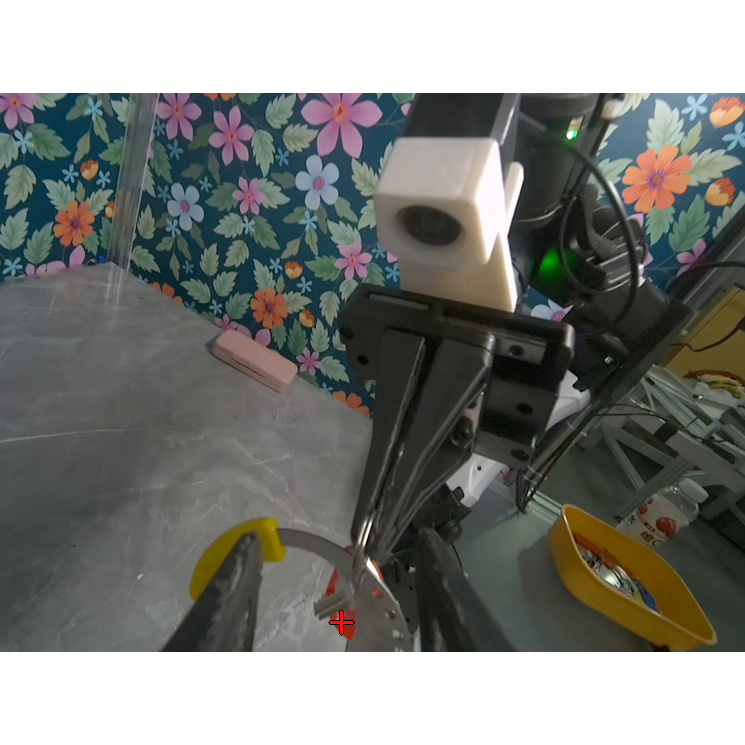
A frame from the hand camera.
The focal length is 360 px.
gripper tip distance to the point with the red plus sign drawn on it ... 2.9 centimeters.
